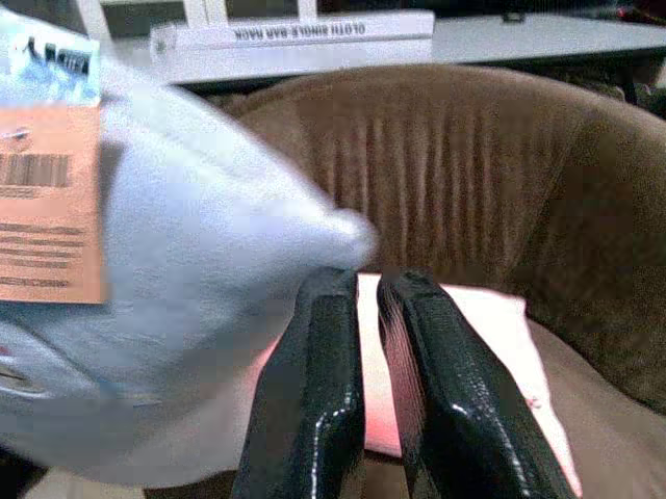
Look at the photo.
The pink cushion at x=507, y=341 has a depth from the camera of 48.2 centimetres.
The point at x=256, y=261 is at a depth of 10.2 centimetres.
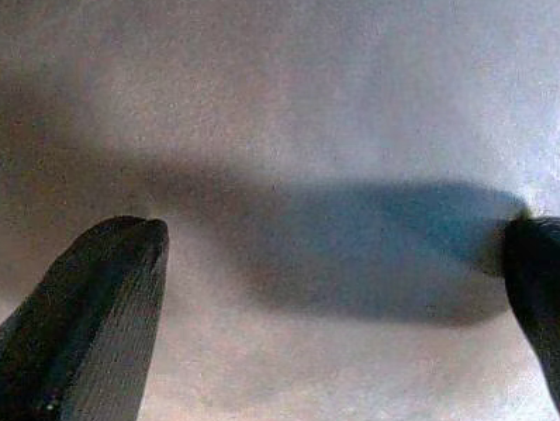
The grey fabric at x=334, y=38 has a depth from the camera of 9.6 centimetres.
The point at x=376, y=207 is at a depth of 9.9 centimetres.
